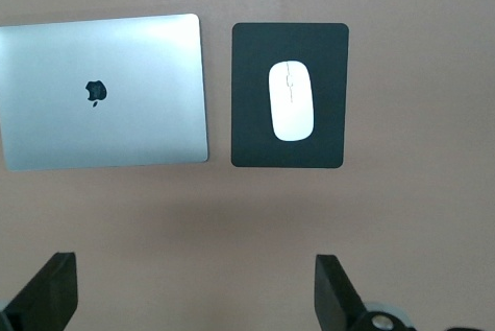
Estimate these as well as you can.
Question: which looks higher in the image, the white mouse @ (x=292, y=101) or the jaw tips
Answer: The white mouse @ (x=292, y=101).

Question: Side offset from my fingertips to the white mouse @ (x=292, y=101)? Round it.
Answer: 11 centimetres to the right.

